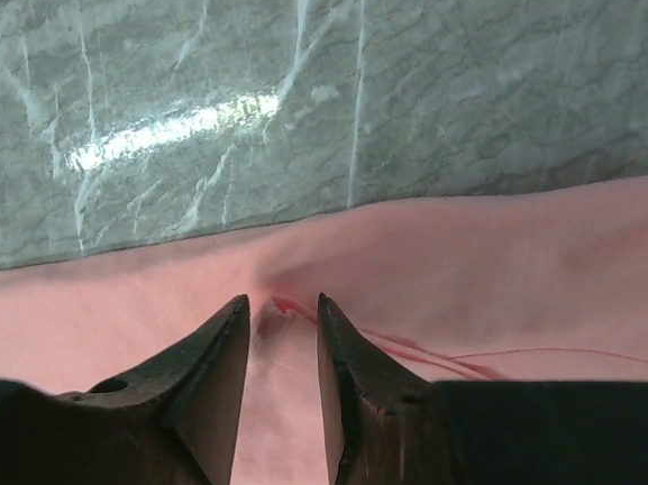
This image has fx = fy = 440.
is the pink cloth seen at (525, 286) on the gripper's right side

Yes

